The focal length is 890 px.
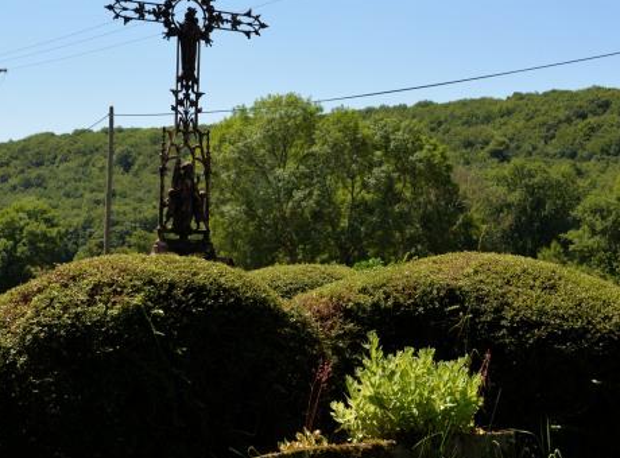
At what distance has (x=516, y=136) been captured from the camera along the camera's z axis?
75.8 metres

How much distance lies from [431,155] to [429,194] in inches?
73.7

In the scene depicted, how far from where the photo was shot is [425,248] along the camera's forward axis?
40989mm

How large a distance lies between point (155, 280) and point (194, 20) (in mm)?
8326

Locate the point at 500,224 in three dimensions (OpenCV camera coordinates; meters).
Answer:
(12.96, -0.32, 59.93)

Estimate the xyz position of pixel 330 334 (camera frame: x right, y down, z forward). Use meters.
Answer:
(0.13, 0.64, 5.41)

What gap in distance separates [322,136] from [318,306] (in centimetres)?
3669

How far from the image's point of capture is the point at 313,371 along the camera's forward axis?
4.83 meters

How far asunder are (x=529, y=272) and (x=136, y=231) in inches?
1893

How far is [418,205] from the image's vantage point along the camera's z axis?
4188 centimetres

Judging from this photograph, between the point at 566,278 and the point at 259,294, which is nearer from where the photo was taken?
the point at 259,294

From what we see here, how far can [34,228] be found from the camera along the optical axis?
2654 inches

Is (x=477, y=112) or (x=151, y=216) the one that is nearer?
(x=151, y=216)

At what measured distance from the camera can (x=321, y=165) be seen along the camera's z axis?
4191 centimetres

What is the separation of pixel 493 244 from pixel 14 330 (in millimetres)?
54837

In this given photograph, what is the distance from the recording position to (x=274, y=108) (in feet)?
141

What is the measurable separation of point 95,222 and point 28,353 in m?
66.0

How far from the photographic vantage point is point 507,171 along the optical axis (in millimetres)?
62281

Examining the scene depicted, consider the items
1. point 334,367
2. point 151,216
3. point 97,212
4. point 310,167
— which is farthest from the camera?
point 97,212

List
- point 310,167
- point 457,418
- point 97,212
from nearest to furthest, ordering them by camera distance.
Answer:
1. point 457,418
2. point 310,167
3. point 97,212

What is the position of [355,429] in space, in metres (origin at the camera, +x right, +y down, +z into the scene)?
(0.22, 0.97, 4.33)

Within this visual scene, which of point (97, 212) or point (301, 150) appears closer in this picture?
point (301, 150)

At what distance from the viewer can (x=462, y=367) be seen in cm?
452
